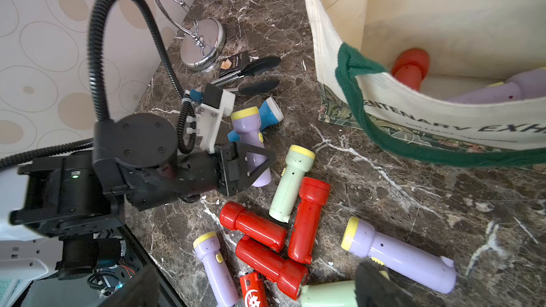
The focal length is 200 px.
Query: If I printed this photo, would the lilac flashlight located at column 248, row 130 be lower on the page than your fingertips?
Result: No.
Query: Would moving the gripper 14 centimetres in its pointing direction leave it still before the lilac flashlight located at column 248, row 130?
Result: Yes.
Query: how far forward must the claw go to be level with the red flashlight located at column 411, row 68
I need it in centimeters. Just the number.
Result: 25
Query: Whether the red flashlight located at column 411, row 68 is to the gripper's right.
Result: Yes.
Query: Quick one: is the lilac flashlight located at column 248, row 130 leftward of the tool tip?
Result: Yes.
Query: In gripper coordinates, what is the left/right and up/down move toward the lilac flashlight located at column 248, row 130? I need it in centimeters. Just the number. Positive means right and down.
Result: [-2, 3]
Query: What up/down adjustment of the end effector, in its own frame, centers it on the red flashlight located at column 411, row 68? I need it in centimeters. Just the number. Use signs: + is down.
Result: -7
